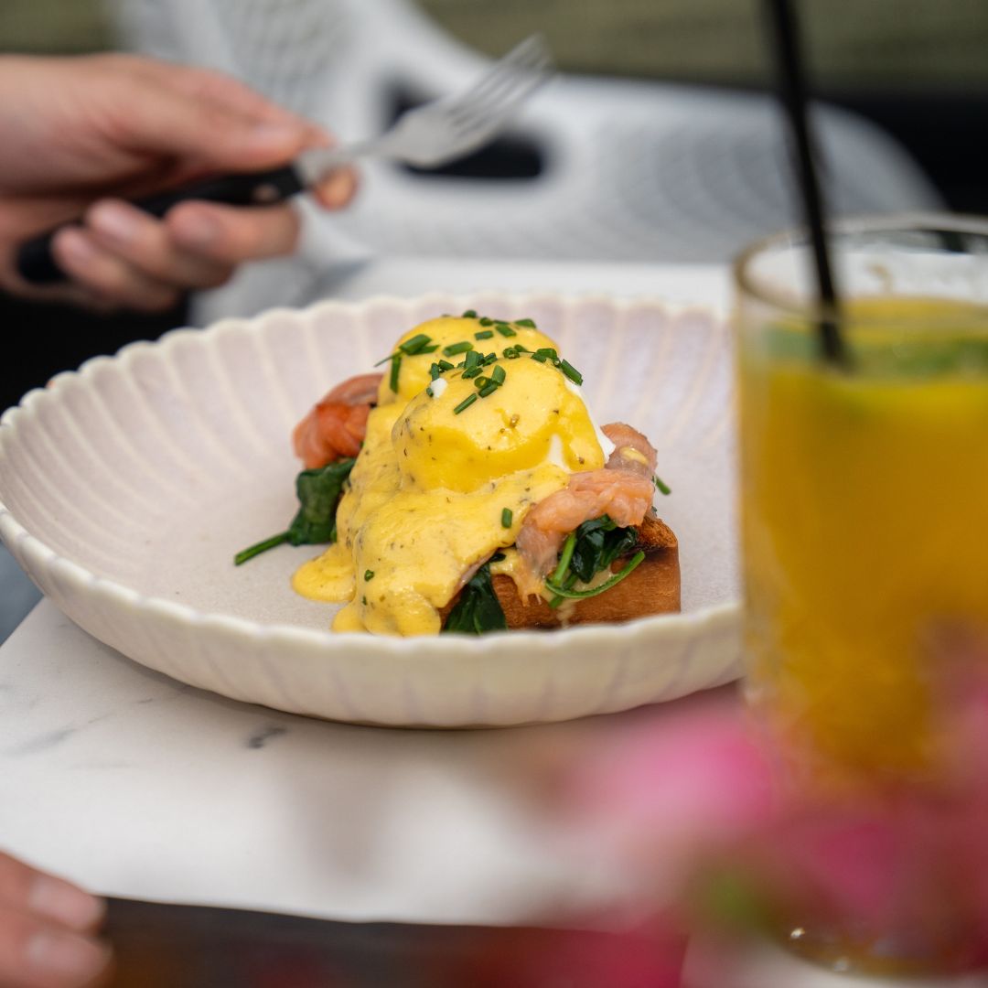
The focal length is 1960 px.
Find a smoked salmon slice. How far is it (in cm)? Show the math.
Pixel: (588, 503)
Edge pixels: (519, 580), (651, 445)
Size in the image = sqrt((651 - 519)**2 + (580 - 445)**2) = 189 px
Actual size ~ 4.7 cm
Distance from the camera = focal length * actual size / size in the image = 1960 * 4.7 / 189 = 48.7 cm
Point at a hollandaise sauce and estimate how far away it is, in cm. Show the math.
Pixel: (449, 470)
Edge pixels: (340, 630), (542, 334)
Size in the image = sqrt((542 - 340)**2 + (630 - 334)**2) = 358 px
Actual size ~ 9.1 cm
Distance from the camera = focal length * actual size / size in the image = 1960 * 9.1 / 358 = 49.8 cm
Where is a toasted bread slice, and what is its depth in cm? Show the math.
Pixel: (612, 602)
Edge pixels: (444, 619), (679, 568)
Size in the image = sqrt((679 - 444)**2 + (619 - 568)**2) = 240 px
Actual size ~ 6.0 cm
Distance from the camera = focal length * actual size / size in the image = 1960 * 6.0 / 240 = 49.0 cm
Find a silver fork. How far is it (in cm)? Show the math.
Pixel: (400, 141)
Edge pixels: (21, 268), (546, 78)
Size in the image = sqrt((546 - 21)**2 + (268 - 78)**2) = 558 px
Actual size ~ 20.6 cm
Distance from the camera = focal length * actual size / size in the image = 1960 * 20.6 / 558 = 72.4 cm
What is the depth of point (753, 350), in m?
0.359
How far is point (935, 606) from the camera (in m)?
0.360
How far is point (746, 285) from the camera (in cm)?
35.8
